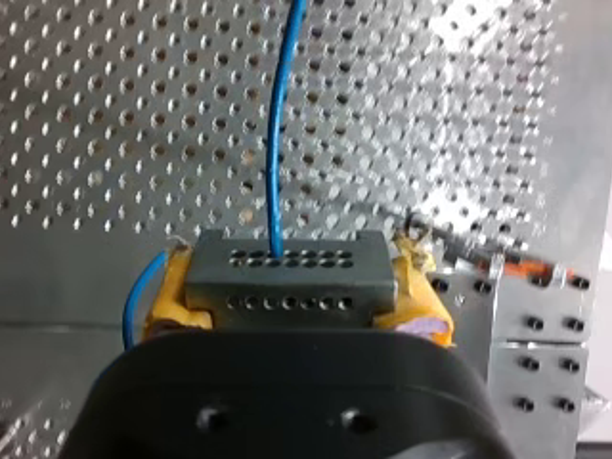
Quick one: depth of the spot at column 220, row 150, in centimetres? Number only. 39.4
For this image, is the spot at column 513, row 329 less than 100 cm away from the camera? yes
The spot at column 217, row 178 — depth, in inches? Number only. 15.5
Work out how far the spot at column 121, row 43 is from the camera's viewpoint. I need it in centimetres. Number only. 38.1
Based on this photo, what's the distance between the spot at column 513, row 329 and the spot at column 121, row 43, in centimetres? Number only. 33.7
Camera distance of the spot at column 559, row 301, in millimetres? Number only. 422
